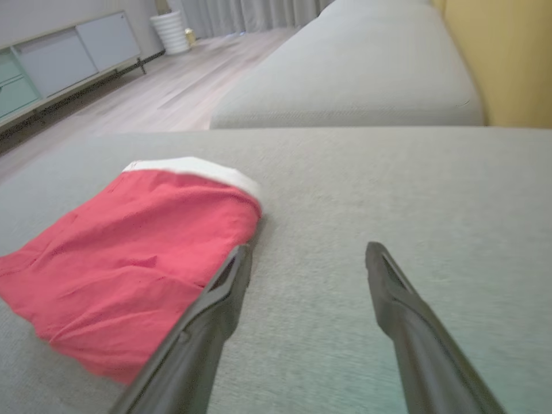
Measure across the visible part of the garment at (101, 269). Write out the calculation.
Real span: about 15.4 cm
Opposite edges: (43, 339), (195, 158)
Span in the image = sqrt((195 - 43)^2 + (339 - 158)^2) = 236 px
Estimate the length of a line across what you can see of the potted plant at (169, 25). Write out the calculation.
Real span: about 28.9 cm
Opposite edges: (155, 29), (182, 22)
Span in the image = sqrt((182 - 155)^2 + (29 - 22)^2) = 28 px
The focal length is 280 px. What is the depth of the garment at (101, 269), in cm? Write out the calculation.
Distance = focal length * real span / span in the image = 280 * 15.4 / 236 = 18.3 cm
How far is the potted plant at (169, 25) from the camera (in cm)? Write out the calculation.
Distance = focal length * real span / span in the image = 280 * 28.9 / 28 = 289.0 cm
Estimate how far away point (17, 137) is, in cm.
179.4
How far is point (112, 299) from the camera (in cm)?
16.4
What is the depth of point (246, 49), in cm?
267.2
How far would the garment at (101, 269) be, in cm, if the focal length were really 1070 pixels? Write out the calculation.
Distance = focal length * real span / span in the image = 1070 * 15.4 / 236 = 69.8 cm
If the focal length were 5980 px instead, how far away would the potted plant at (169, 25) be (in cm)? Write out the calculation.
Distance = focal length * real span / span in the image = 5980 * 28.9 / 28 = 6172.2 cm
